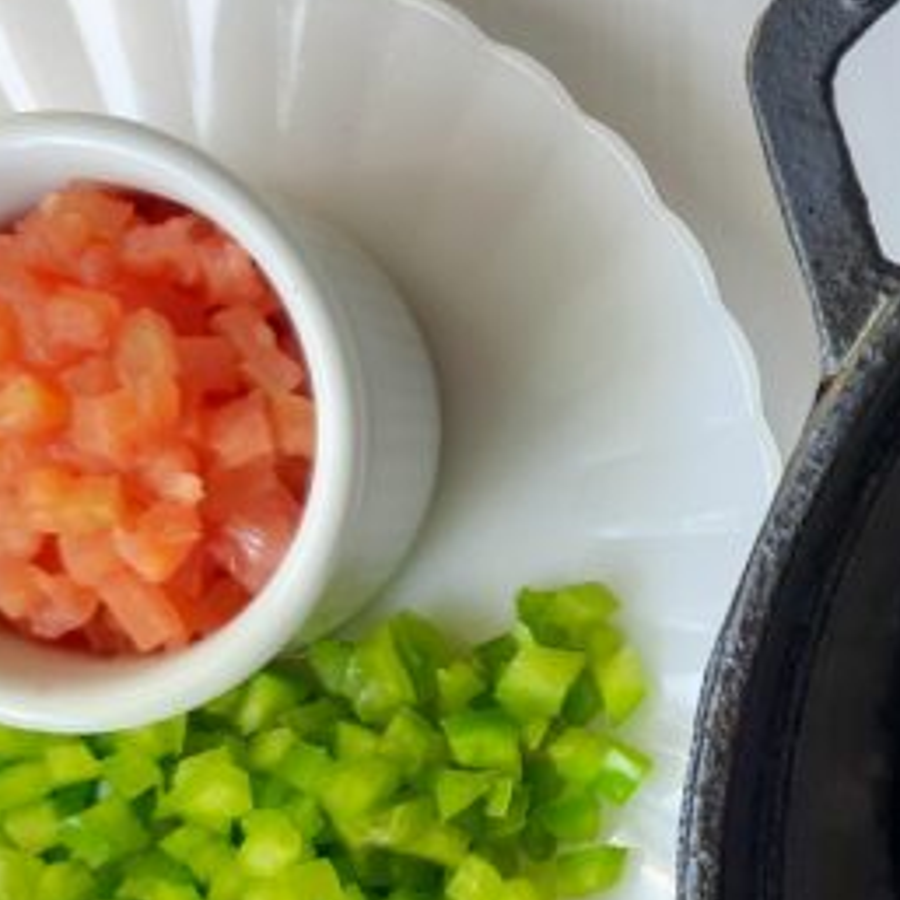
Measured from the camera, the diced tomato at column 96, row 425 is 52.6 cm away.
